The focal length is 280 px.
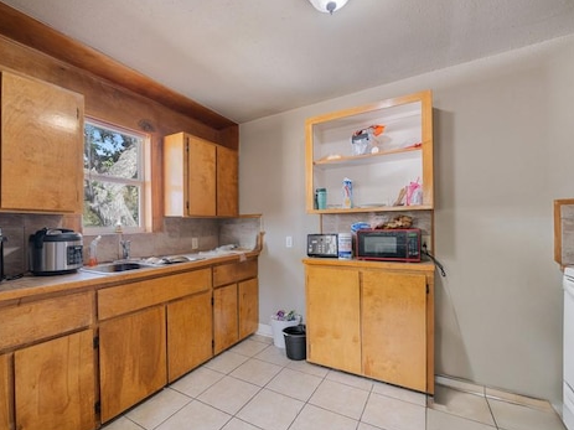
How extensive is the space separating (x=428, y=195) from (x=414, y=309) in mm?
841

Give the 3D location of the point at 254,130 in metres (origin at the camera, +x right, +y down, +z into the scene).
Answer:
(-0.39, -0.96, 3.27)

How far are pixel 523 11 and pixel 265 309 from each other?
3.04 meters

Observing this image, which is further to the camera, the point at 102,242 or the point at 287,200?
the point at 287,200

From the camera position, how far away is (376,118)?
2.53 meters

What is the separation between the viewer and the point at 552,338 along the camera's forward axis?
6.35ft

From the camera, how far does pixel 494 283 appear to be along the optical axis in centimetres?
209

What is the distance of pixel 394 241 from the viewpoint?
7.24ft

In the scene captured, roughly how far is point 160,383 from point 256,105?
2621 millimetres

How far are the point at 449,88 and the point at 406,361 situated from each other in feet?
6.92

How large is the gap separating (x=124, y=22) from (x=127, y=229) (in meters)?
1.58

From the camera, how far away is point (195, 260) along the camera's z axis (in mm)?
2331

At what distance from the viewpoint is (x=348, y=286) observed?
89.5 inches

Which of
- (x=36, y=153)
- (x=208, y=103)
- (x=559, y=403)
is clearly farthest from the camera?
(x=208, y=103)

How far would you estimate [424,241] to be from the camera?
232cm

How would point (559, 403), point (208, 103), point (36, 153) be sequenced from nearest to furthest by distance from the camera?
1. point (36, 153)
2. point (559, 403)
3. point (208, 103)

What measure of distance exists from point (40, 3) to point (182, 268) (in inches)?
70.7

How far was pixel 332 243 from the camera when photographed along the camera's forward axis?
2.48 meters

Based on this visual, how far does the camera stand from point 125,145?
254 cm

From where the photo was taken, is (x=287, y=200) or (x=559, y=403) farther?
(x=287, y=200)

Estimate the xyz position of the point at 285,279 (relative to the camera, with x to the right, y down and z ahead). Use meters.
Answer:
(-0.03, 0.71, 2.97)

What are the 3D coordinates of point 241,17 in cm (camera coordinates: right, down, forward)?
(-28, -116, 172)
